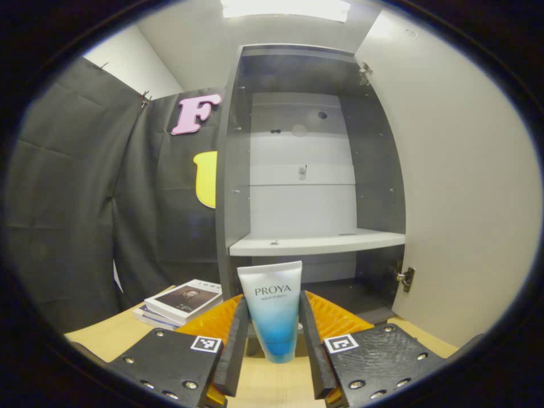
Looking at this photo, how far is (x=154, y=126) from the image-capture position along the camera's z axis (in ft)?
2.916

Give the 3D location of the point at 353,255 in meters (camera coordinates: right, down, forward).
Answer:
(0.289, 0.207, 0.567)

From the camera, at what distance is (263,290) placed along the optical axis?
131 mm

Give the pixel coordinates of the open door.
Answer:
(455, 187)

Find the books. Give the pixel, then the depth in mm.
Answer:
(183,300), 437 mm

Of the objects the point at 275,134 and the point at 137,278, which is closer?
the point at 275,134

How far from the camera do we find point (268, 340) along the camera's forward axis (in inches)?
4.84

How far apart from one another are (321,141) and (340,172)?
0.505 ft

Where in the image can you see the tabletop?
(106,334)

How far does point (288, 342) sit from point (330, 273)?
1.609 feet

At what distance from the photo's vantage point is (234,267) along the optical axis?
0.322m

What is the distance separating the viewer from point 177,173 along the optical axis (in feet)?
2.810

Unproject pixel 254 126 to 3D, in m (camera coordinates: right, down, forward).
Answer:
(-0.069, -0.341, 0.636)

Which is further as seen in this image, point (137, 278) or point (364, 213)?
point (137, 278)

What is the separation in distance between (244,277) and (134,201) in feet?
3.315

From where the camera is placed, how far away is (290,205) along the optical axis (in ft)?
1.986

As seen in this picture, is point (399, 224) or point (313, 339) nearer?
point (313, 339)

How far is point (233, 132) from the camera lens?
1.132ft

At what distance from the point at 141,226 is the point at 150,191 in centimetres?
22.6

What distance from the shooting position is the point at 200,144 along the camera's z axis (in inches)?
35.32

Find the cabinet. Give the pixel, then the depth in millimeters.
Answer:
(307,164), 619 millimeters
